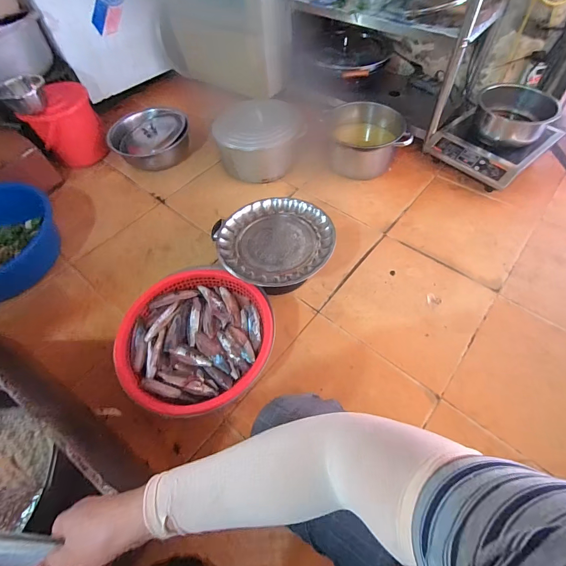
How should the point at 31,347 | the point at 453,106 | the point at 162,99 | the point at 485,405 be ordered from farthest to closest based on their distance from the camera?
1. the point at 162,99
2. the point at 453,106
3. the point at 31,347
4. the point at 485,405

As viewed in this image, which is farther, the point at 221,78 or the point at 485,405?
the point at 221,78

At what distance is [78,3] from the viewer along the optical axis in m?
1.44

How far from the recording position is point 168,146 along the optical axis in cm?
140.8

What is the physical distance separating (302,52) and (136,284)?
1326 millimetres

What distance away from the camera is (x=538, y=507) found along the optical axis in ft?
0.54

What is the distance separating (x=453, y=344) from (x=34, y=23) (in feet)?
6.87

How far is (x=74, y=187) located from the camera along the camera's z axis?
54.43 inches

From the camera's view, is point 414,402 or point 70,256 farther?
point 70,256

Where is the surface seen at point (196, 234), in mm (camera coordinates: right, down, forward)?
(-323, -182, 1215)

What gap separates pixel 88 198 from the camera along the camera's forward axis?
4.481ft

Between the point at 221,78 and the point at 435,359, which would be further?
the point at 221,78

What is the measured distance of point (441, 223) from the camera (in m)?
1.16

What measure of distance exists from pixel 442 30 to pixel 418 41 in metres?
0.47

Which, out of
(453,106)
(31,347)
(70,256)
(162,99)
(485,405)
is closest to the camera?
(485,405)

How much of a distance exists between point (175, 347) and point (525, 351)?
0.96 m

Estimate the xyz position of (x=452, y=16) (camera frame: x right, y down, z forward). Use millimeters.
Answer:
(563, -885, 1038)

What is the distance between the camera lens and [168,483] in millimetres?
342

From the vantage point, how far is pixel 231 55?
1808mm

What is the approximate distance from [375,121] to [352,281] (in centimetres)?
72.3

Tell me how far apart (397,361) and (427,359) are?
0.08 metres

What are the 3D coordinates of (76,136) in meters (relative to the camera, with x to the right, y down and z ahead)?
(-0.854, -0.611, 1.339)

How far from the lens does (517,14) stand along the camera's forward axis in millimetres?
1199
